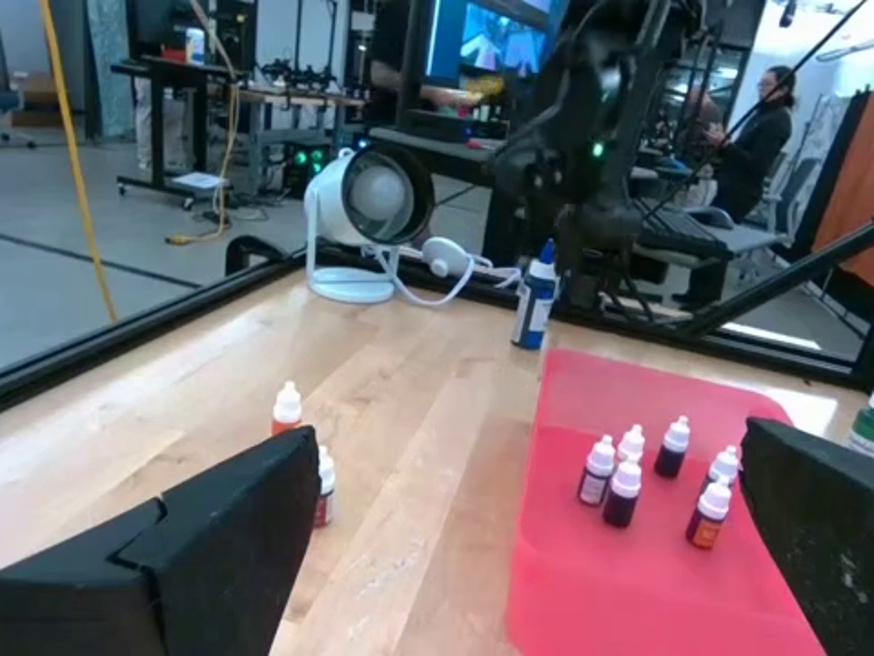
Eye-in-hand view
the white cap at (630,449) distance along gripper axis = 10.3 inches
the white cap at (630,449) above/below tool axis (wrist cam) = 6.3 inches down
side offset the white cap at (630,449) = 3.9 inches to the right
